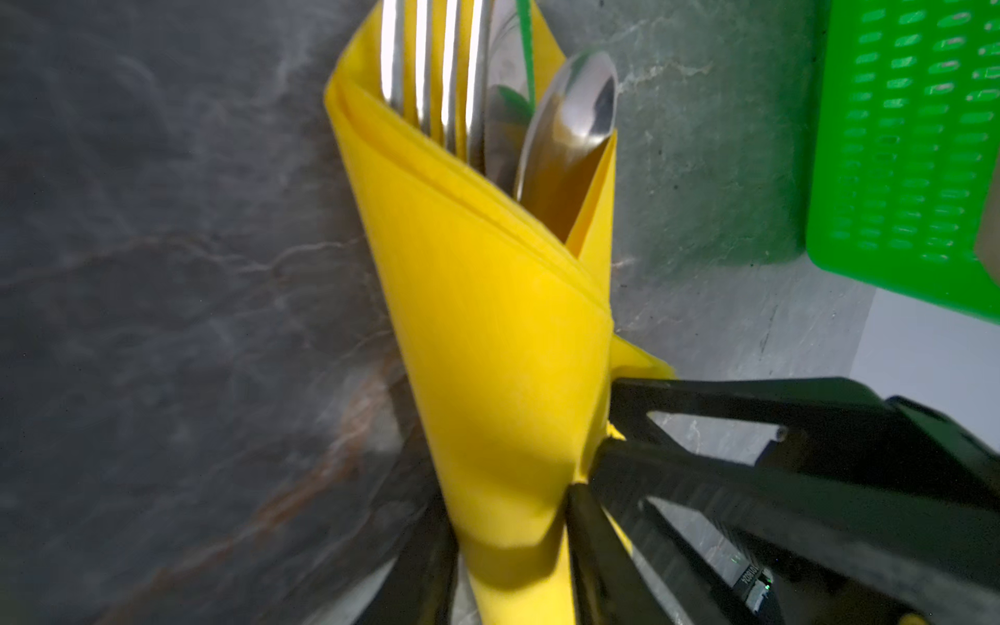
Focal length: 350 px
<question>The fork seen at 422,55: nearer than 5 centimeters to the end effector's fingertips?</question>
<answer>no</answer>
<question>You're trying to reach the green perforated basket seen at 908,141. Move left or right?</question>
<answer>right</answer>
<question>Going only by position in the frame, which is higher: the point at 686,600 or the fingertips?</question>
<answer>the fingertips</answer>
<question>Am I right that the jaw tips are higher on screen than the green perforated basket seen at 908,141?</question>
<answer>no</answer>
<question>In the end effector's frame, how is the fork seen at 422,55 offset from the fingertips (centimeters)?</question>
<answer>left: 1.4 centimeters, then up: 9.7 centimeters, then forward: 1.4 centimeters</answer>
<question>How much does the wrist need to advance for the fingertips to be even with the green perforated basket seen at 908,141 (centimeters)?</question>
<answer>10.3 centimeters</answer>
